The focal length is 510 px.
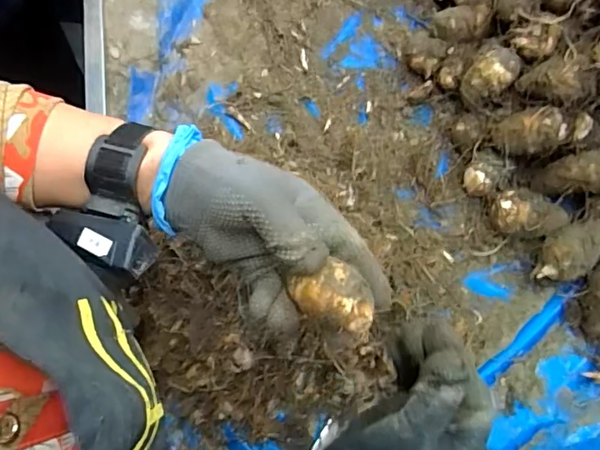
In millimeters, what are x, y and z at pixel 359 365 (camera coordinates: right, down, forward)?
(51, 121, 434)

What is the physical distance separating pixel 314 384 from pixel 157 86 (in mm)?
341

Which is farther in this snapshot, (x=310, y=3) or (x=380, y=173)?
(x=310, y=3)

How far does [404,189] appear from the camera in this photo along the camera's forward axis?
1.679 ft

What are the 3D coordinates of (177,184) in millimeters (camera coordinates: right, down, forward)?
(-77, -25, 314)

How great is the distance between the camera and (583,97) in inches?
17.50

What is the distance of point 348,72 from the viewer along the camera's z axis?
1.815 feet

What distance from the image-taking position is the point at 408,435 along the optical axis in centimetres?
27.4

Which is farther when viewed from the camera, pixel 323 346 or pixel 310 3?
pixel 310 3

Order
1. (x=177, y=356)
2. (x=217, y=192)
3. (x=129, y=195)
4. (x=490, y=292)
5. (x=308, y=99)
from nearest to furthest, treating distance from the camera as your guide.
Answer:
1. (x=217, y=192)
2. (x=129, y=195)
3. (x=177, y=356)
4. (x=490, y=292)
5. (x=308, y=99)

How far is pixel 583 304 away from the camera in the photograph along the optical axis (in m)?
0.473

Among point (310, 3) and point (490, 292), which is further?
point (310, 3)

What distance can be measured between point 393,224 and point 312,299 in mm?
214

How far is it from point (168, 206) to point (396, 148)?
0.276 meters

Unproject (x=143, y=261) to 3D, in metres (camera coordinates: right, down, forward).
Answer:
(-0.102, 0.023, 0.325)

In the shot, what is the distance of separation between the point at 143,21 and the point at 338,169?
10.98 inches

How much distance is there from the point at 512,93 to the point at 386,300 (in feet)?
0.961

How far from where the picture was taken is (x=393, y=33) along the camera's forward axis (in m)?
0.574

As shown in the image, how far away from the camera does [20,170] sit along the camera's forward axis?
12.58 inches

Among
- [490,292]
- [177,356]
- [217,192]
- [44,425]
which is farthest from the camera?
[490,292]

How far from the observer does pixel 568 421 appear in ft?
1.484

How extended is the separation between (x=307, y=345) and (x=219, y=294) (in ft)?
0.285

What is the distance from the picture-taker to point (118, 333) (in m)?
0.286
